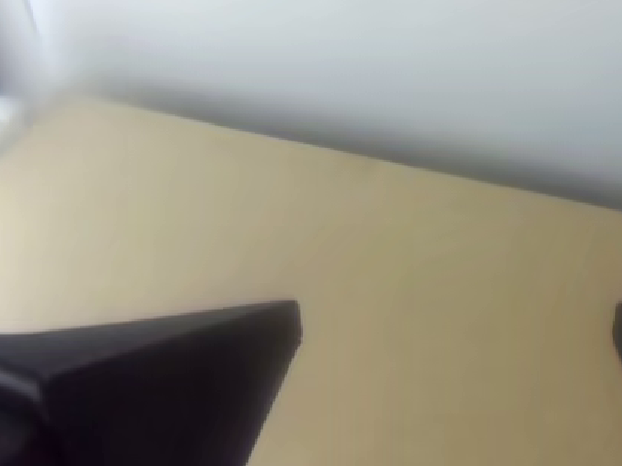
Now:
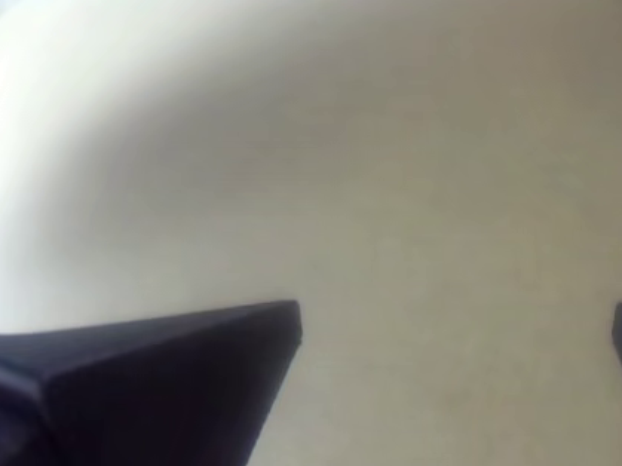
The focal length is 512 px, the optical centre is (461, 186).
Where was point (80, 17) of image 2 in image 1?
[95, 196]
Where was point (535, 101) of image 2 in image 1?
[572, 431]
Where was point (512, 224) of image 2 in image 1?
out of view
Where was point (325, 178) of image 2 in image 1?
out of view
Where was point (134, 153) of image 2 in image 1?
hidden
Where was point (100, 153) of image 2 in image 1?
hidden
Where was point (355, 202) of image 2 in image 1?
out of view
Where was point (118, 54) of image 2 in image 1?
[141, 282]
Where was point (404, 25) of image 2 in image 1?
[443, 312]
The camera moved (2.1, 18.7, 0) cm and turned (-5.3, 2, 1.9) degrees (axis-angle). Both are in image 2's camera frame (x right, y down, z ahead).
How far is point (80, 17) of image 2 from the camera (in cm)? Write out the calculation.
In image 1: (95, 196)
Lens distortion: too large to triangulate
Estimated depth ≈ 46.3 cm
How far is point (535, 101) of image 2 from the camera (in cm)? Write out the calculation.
In image 1: (572, 431)
Lens distortion: too large to triangulate
Estimated depth ≈ 32.3 cm
